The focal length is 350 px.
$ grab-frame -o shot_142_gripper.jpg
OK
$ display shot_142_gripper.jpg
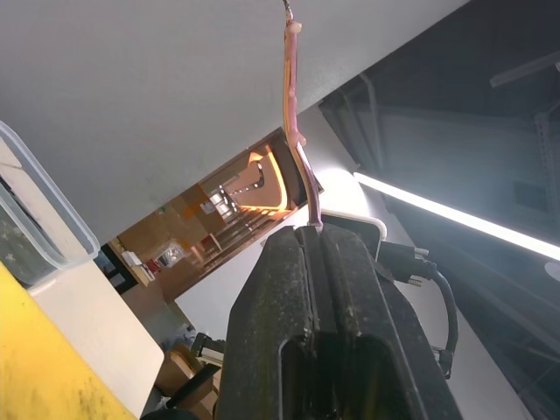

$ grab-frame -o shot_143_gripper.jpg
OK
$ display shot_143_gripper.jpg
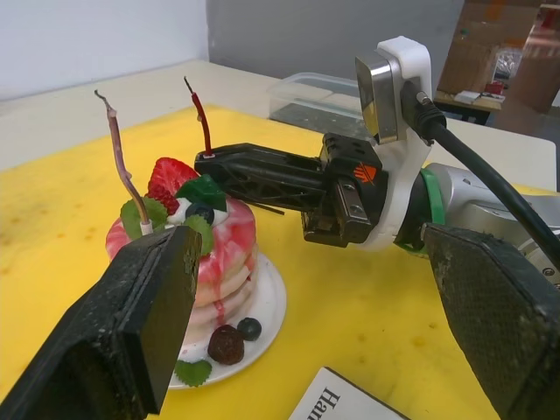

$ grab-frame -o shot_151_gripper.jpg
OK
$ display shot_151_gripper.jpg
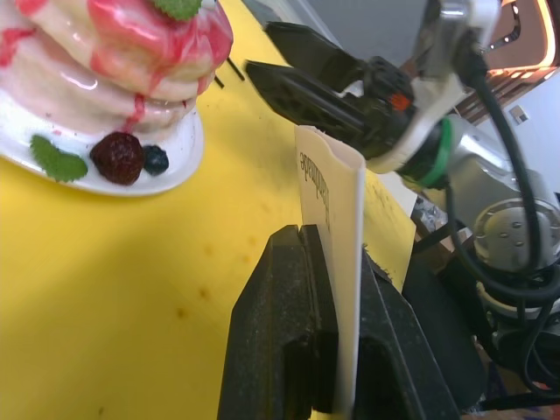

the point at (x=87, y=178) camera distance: 5.0 inches.
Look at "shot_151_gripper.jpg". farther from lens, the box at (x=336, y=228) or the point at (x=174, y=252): The point at (x=174, y=252).
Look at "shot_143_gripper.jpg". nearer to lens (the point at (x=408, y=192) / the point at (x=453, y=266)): The point at (x=453, y=266).
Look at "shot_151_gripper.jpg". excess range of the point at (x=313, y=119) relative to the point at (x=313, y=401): 5.8 inches.
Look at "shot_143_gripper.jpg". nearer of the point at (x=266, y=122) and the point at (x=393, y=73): The point at (x=393, y=73).
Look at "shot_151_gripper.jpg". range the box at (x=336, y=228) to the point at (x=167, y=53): 3.6 inches.
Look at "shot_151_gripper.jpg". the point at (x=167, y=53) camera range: 4.6 inches.
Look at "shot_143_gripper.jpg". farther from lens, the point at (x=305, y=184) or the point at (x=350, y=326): The point at (x=350, y=326).
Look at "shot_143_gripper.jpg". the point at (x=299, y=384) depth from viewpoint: 7.6 inches.
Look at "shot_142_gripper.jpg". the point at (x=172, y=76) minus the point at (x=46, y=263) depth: 14.5 inches.
